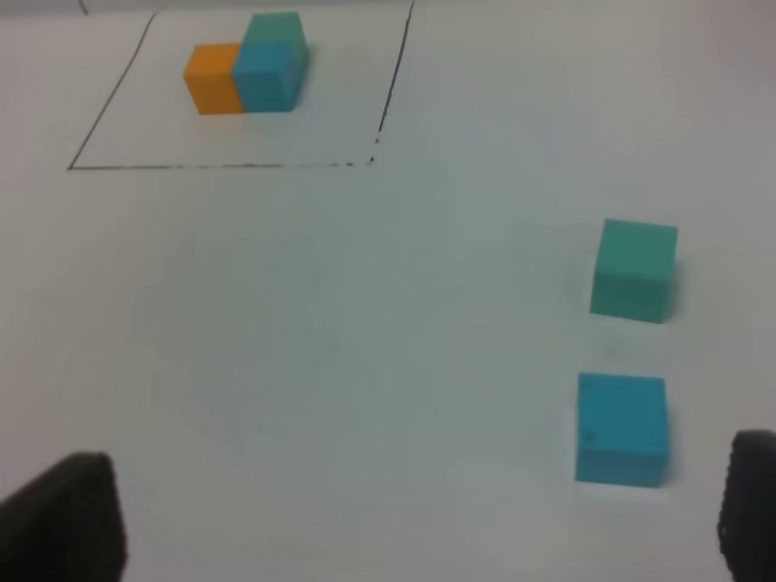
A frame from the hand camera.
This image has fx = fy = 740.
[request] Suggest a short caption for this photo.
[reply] Colored blocks on a white table
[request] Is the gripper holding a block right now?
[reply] No, it's empty.
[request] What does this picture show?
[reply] Several colored blocks sit on a white surface with thin black lines marked on it, with dark gripper fingers at the lower edges.
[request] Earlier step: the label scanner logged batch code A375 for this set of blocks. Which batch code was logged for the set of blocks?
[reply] The logged batch code was A375.
[request] how much further forward from the fingertips to the sky-blue cube seen at (622,428)
Give it in m. Digits only.
[reply] 0.184
[request] What is the remaining forward travel for the fingers to reach the teal-green cube seen at (633,268)? Give it in m. Digits only.
[reply] 0.254
